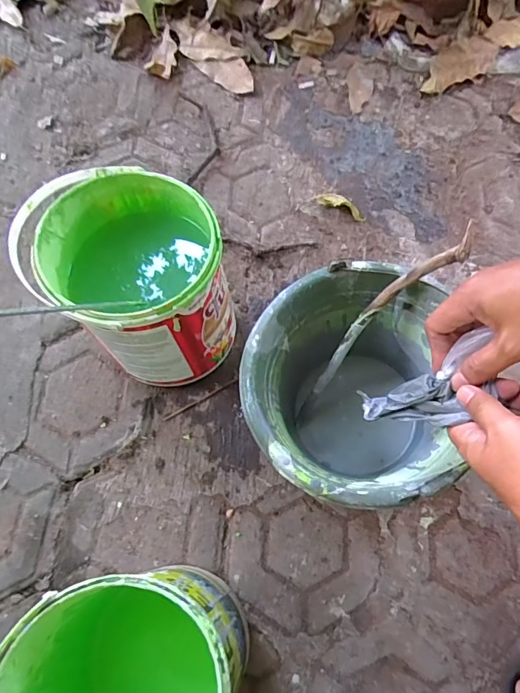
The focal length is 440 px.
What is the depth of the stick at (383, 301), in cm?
48.0
